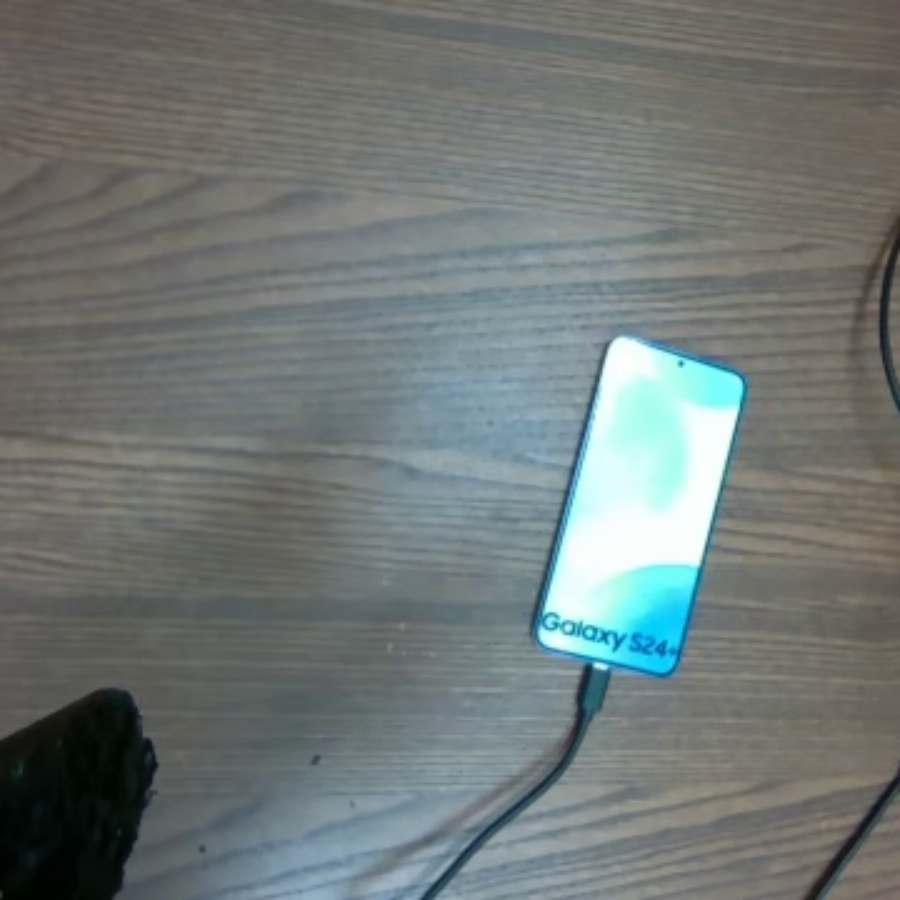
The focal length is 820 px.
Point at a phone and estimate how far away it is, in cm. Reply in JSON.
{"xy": [668, 401], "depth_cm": 40.5}
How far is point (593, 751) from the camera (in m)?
0.402
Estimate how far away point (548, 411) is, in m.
0.402
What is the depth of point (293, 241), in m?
0.380
